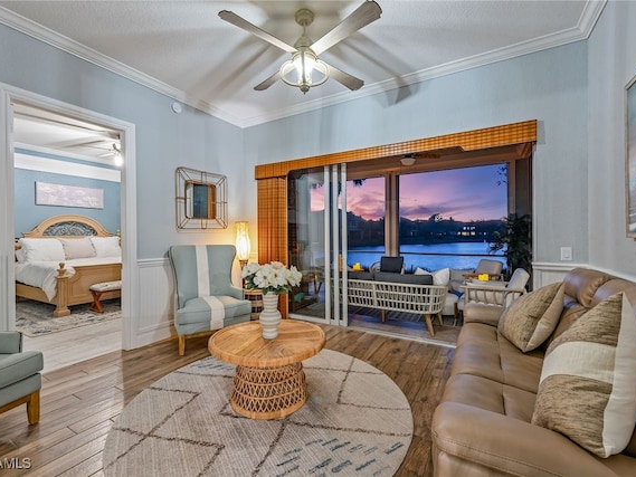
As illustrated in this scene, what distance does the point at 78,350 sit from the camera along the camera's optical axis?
316cm

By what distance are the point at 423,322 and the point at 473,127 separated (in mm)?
2508

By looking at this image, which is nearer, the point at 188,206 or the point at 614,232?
the point at 614,232

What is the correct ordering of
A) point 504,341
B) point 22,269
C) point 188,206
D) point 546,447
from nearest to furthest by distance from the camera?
point 546,447
point 504,341
point 188,206
point 22,269

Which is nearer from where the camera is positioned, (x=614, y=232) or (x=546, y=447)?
(x=546, y=447)

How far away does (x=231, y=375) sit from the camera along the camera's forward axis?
2.60m

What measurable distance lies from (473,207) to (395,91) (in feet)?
11.1

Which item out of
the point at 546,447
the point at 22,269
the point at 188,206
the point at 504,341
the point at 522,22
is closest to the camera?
the point at 546,447

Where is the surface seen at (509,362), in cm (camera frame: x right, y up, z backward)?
(110, -72, -180)

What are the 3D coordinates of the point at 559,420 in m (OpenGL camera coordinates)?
(0.76, -0.57, -0.98)

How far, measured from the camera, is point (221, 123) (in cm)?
431

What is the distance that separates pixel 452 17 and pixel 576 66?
48.6 inches

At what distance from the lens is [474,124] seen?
3.13m

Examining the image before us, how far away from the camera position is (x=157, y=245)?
11.4 feet

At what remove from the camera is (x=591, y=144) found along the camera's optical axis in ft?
8.50

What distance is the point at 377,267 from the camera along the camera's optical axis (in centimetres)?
591

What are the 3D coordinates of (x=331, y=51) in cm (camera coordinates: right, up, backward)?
(12, 178, -294)

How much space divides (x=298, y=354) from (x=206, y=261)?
7.32 ft

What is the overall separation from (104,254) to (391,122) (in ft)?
20.2

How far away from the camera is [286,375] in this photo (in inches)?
81.1

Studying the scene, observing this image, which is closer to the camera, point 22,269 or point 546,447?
point 546,447

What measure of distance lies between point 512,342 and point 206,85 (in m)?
3.87

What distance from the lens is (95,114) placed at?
292cm
